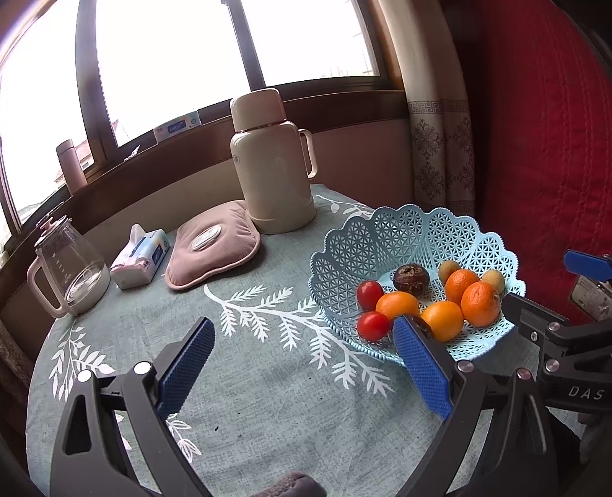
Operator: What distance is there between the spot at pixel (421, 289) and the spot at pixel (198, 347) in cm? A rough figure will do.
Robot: around 21 cm
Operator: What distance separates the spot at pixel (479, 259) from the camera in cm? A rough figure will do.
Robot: around 21 cm
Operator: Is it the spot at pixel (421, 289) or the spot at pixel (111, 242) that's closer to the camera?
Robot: the spot at pixel (421, 289)
